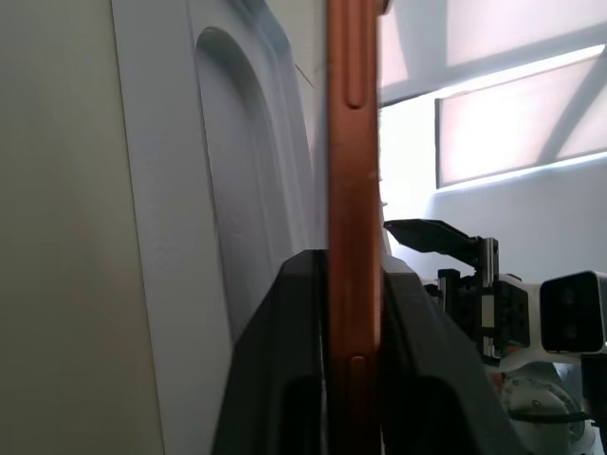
> Need the closer of the point at column 79, row 306 and the point at column 223, row 57 to the camera.
The point at column 79, row 306
> Find the depth of the point at column 52, row 205. In inches, please.
3.0 in
> What distance is the phone at column 353, row 171 from the camera at? In inches, please.
2.6 in
> The point at column 232, row 363 is how far from the camera? In inches, please.
2.4 in
